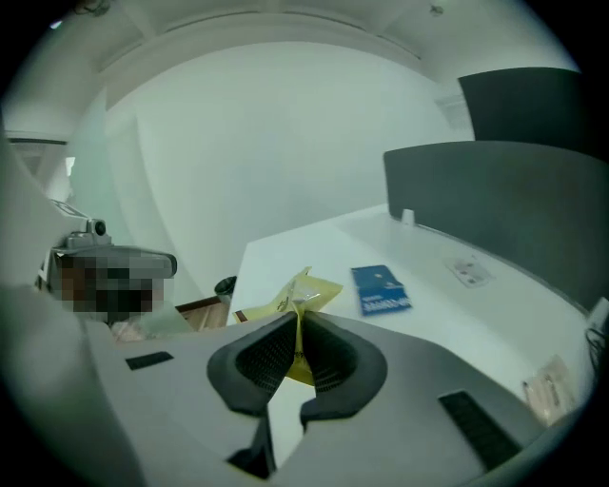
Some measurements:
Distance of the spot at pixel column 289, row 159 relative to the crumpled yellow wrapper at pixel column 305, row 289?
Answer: 129.0 centimetres
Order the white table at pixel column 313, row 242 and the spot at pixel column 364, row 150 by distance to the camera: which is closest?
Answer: the white table at pixel column 313, row 242
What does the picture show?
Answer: A gripper with two black fingers is at a yellow wrapper on a white table, with a blue packet and other small items nearby and a person wearing a head-mounted device at the left.
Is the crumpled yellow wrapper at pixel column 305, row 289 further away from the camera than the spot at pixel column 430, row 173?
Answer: no
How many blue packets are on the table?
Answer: There is one blue packet on the table.
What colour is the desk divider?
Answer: Dark grey
